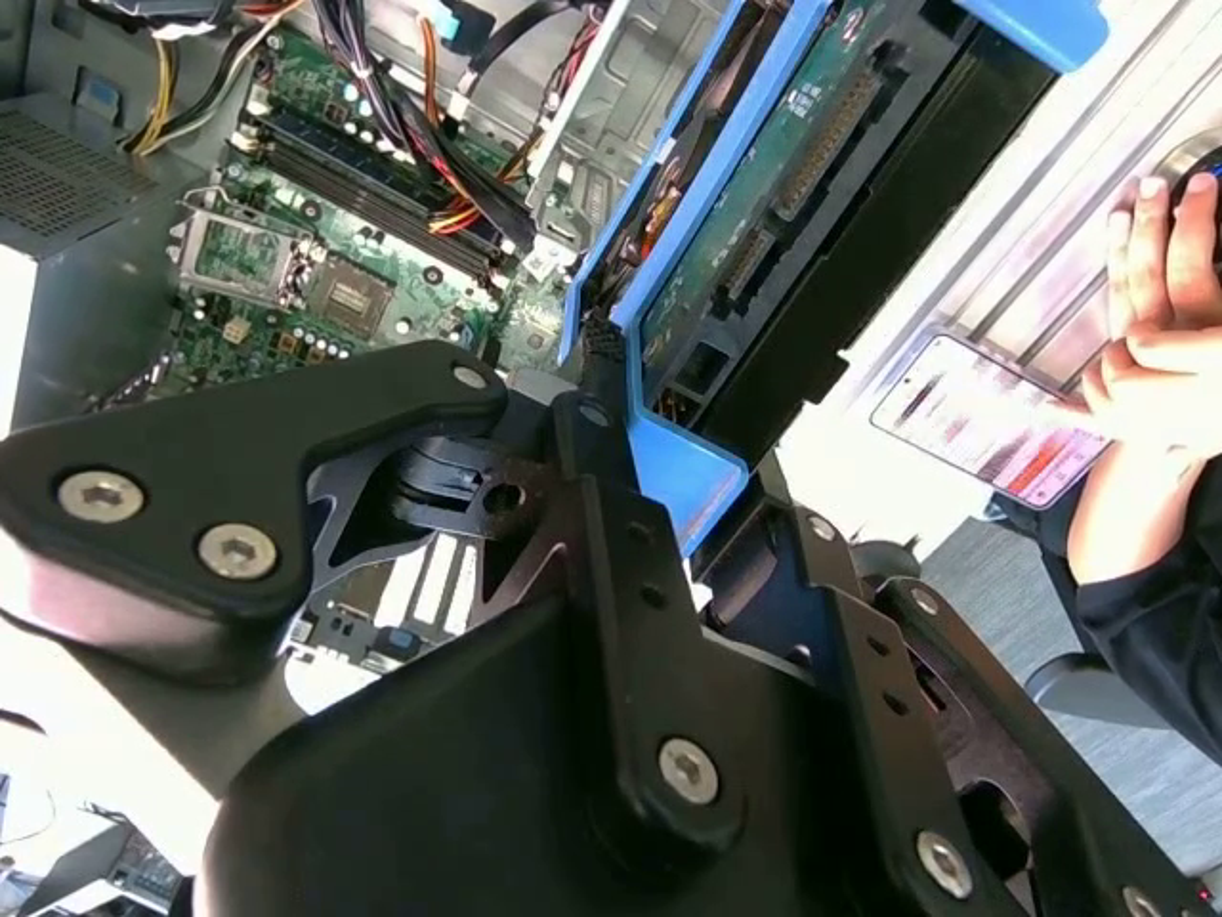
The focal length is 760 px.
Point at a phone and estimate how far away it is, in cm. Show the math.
Position in the image: (957, 405)
Edges: (967, 471), (1020, 374)
Apparent span = √((1020 - 967)² + (471 - 374)²) = 111 px
Physical span ≈ 7.4 cm
Distance from the camera = focal length · physical span / apparent span = 760 · 7.4 / 111 = 50.7 cm
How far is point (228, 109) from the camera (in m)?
0.403
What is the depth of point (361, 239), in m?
0.428
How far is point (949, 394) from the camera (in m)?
0.487
